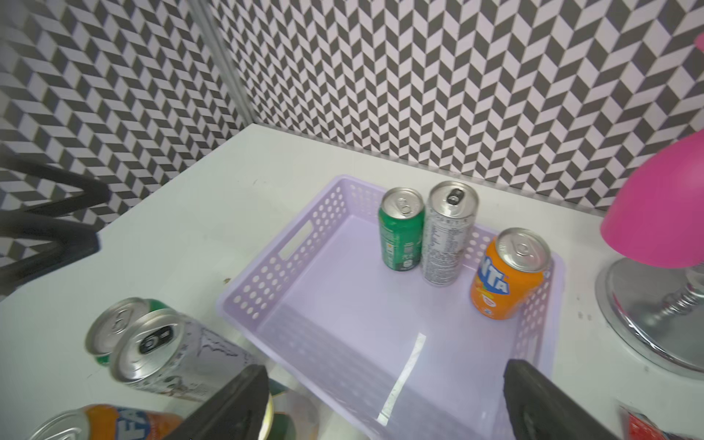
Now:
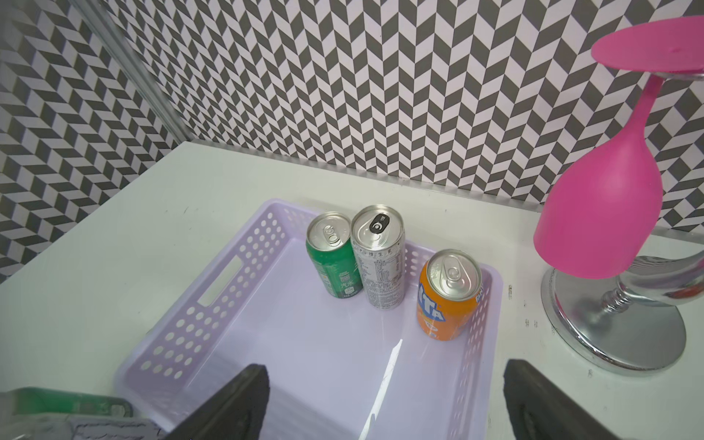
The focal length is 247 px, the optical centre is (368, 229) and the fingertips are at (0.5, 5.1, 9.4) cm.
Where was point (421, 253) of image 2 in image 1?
[482, 235]
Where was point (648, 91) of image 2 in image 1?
out of view
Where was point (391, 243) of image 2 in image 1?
[466, 214]
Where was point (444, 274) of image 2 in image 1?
[512, 248]
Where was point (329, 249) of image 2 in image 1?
[402, 218]
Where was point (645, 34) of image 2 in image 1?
out of view
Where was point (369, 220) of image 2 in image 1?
[446, 192]
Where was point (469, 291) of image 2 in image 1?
[538, 265]
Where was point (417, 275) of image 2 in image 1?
[476, 254]
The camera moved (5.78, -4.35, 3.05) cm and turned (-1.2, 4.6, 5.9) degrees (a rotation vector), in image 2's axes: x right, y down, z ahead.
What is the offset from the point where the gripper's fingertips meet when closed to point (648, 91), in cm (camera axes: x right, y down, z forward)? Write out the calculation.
Match in image 1: out of view, so can't triangulate
Estimated depth ≈ 15.9 cm
Right of the camera ≈ 18.1 cm
Down from the camera ≈ -8.4 cm
From the fingertips = (right, down, depth) − fingertips = (18.1, -8.4, 15.9) − (0.5, 5.1, 9.4) = (17.6, -13.5, 6.5) cm
Between the fingers? no
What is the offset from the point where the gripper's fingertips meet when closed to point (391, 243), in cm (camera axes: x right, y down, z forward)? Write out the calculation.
Match in image 1: (466, 214)
Lens distortion: small
With the camera's turn undone = (466, 214) rotated by (1.2, -4.6, -5.9) degrees = (442, 201)
Disparity in x = 442 − 391 = 51 px
Pixels from centre = 442 − 368 = 74 px
Depth = (focal length × move right − pixels from centre × move ahead) / disparity = (247 × 5.78 − 74 × 3.05) / 51 = (1427.66 − 225.7) / 51 = 1201.96 / 51 = 23.6 cm
Right of the camera = (x − centre x) × depth / focal length = (391 − 368) × 23.6 / 247 = 2.2 cm
Down from the camera = (y − centre y) × depth / focal length = (243 − 229) × 23.6 / 247 = 1.3 cm
From the fingertips = (right, down, depth) − fingertips = (2.2, 1.3, 23.6) − (0.5, 5.1, 9.4) = (1.7, -3.8, 14.2) cm
Between the fingers? no
